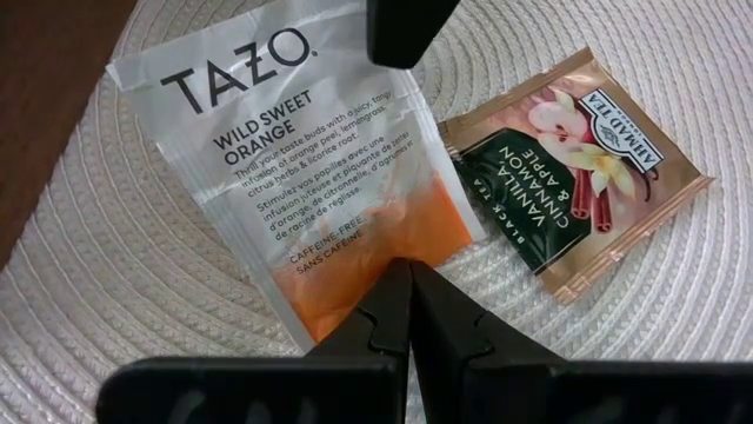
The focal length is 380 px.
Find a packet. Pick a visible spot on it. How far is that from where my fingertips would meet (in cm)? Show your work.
Where the fingertips would meet: pixel (415, 281), depth ≈ 11.0 cm
Packet: pixel (291, 127), depth ≈ 8.4 cm
Ahead = object depth − fingertip depth = 8.4 − 11.0 = -2.6 cm
Right of the fingertips ≈ -3.0 cm
Down from the fingertips ≈ -3.8 cm
Distance = √(ahead² + right² + down²) = √((-2.6)² + (-3.0)² + (-3.8)²) = 5.5 cm
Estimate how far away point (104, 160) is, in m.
0.102
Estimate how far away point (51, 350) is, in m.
0.087
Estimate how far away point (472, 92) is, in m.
0.118
